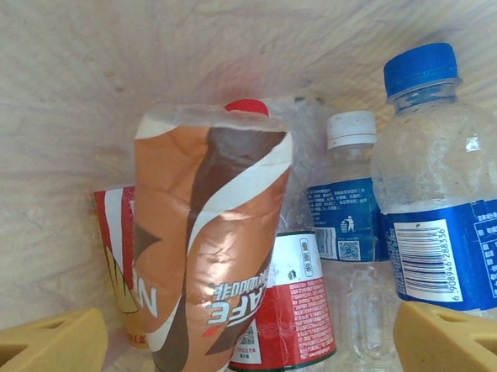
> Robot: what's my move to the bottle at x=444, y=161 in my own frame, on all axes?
3.4 inches to the right, 1.0 inches up and 2.6 inches forward
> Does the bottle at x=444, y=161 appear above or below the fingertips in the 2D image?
above
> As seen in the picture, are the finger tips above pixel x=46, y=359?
yes
